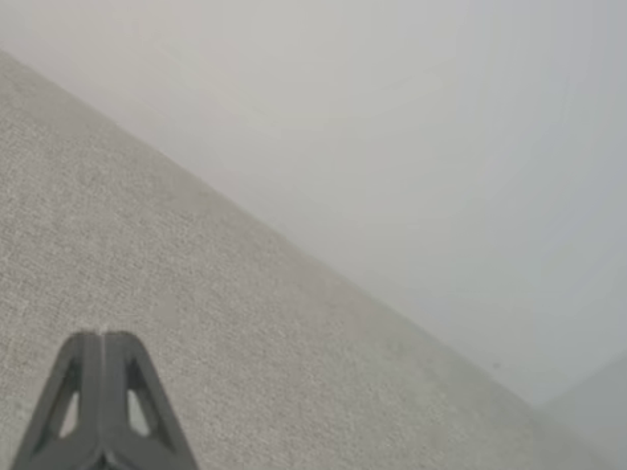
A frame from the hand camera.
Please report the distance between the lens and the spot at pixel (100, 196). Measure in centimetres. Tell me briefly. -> The estimated depth of the spot at pixel (100, 196) from the camera is 32.7 centimetres.
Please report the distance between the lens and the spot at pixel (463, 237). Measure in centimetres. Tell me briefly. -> The estimated depth of the spot at pixel (463, 237) from the camera is 75.5 centimetres.
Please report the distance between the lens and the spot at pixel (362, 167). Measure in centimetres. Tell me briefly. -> The estimated depth of the spot at pixel (362, 167) from the camera is 68.4 centimetres.
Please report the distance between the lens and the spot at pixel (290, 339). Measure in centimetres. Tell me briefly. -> The estimated depth of the spot at pixel (290, 339) from the camera is 35.1 centimetres.
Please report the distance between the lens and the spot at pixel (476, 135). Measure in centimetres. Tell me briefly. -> The estimated depth of the spot at pixel (476, 135) from the camera is 68.6 centimetres.
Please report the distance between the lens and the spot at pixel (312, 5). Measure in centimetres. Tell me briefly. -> The estimated depth of the spot at pixel (312, 5) from the camera is 58.3 centimetres.
